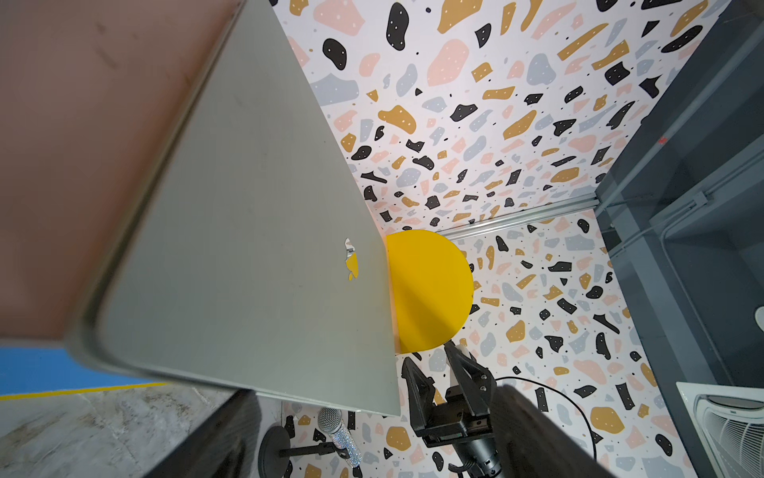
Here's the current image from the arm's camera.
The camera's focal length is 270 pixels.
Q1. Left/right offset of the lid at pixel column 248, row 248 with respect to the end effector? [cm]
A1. That's 5.2 centimetres to the left.

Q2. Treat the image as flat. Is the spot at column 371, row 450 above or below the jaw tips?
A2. The spot at column 371, row 450 appears below the jaw tips in the image.

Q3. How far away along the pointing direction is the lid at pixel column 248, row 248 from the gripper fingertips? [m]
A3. 0.034 metres in the pointing direction.

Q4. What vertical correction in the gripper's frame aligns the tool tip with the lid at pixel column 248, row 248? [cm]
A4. It's 3.9 centimetres up.

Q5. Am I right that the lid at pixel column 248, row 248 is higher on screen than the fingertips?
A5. Yes.

